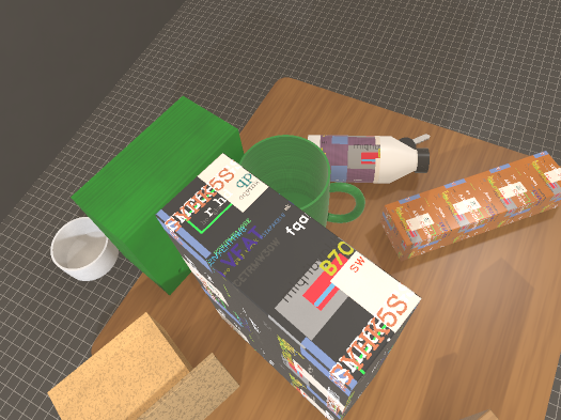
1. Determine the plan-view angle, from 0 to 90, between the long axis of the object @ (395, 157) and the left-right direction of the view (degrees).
5
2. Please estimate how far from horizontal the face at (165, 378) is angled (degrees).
0
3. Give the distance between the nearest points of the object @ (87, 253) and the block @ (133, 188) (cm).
1
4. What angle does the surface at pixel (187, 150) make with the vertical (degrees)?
90
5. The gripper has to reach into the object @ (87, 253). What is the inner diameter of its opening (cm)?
6
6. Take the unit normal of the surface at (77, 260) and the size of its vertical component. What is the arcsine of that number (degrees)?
90
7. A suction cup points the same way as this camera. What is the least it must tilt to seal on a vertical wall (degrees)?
61
